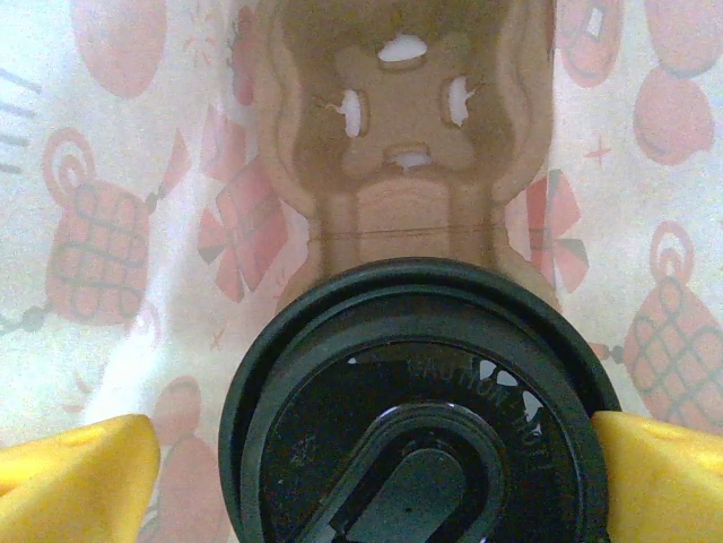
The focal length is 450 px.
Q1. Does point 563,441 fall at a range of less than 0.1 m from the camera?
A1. Yes.

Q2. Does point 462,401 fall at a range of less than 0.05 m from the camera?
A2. No.

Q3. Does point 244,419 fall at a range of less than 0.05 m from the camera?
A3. No.

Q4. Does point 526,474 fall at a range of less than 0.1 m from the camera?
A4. Yes.

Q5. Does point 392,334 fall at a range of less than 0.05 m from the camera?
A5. No.

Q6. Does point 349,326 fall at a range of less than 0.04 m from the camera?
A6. No.

